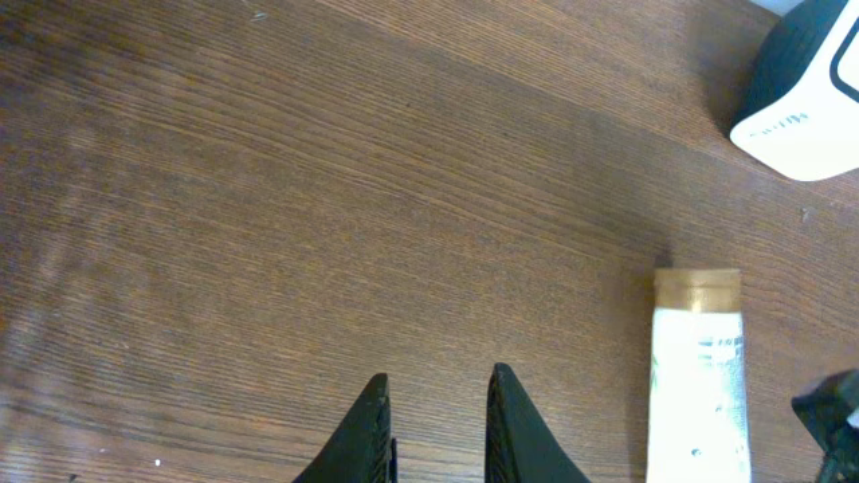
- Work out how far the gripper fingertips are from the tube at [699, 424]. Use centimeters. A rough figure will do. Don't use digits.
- Twenty-five centimetres
